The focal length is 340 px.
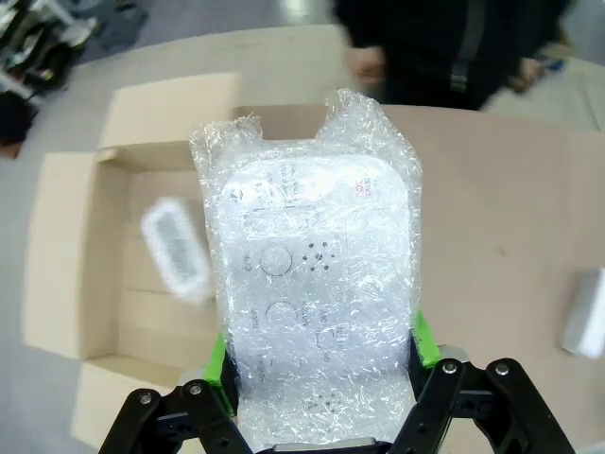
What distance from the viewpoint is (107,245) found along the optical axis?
52.9 cm

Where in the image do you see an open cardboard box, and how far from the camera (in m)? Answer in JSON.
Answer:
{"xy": [66, 246], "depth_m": 0.463}

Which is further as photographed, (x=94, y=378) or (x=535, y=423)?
(x=94, y=378)

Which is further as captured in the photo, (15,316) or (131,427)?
(15,316)

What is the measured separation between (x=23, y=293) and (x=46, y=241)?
5.908ft

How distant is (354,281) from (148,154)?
50.3 centimetres

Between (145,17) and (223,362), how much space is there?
101.97 inches

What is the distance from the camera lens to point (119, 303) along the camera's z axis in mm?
549

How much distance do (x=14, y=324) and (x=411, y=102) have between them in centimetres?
246.7

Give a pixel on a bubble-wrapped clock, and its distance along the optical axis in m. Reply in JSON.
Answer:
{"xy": [307, 274], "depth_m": 0.116}

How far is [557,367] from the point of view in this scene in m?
0.414

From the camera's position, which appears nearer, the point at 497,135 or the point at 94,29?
the point at 497,135

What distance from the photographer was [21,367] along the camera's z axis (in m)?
1.535

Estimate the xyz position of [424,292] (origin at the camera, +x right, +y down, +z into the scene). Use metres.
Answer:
(0.184, 0.093, 0.479)

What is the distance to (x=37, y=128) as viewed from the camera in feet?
6.104

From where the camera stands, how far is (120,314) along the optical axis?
1.789 feet

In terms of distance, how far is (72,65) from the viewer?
1.931 m

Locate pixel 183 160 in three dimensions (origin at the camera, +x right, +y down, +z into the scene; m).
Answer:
(-0.193, -0.115, 0.533)

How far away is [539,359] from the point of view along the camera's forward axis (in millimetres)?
424
